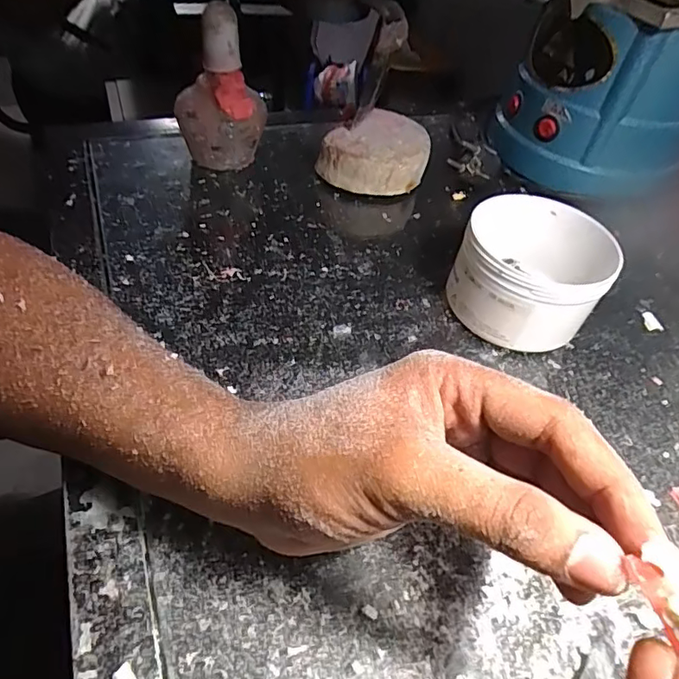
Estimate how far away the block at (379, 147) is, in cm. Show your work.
Opposite edges: (319, 153), (430, 153)
Physical size: about 9.7 cm
Size in pixels = 430 - 319 = 111 px
Focal length: about 530 px
Distance = focal length * physical size / size in pixels = 530 * 9.7 / 111 = 46.3 cm
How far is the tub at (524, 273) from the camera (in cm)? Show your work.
Opposite edges: (465, 226), (613, 286)
Physical size: about 10.4 cm
Size in pixels = sqrt((613 - 465)^2 + (286 - 226)^2) = 160 px
Distance = focal length * physical size / size in pixels = 530 * 10.4 / 160 = 34.5 cm
